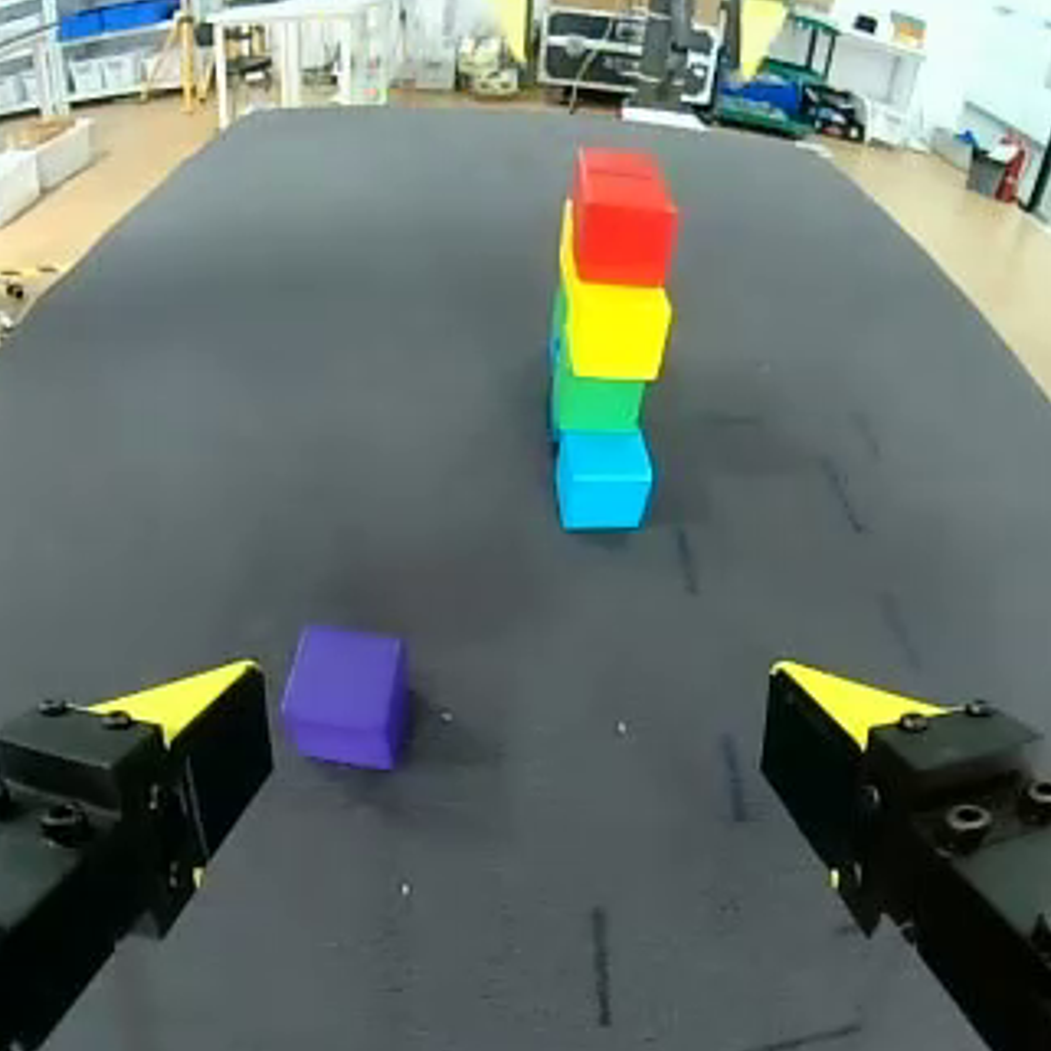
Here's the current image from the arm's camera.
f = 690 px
Q1. If a background remover erased everything farther away than the nearer of the purple cube near (348, 699) and the blue cube near (604, 469), would the purple cube near (348, 699) be erased?
A1. no

Q2. Suppose a hand passes sideways just in front of the lens, blocking the yellow cube near (620, 325) later than the purple cube near (348, 699). From which side, left or right, did it enter?
A2. left

Q3. If the image is rotated 180 degrees, which side of the purple cube near (348, 699) does the blue cube near (604, 469) end up on: right or left?
A3. left

Q4. For the purple cube near (348, 699) and the blue cube near (604, 469) to be equally far from the camera by moving only the purple cube near (348, 699), should the purple cube near (348, 699) go toward the camera or away from the camera?
A4. away from the camera

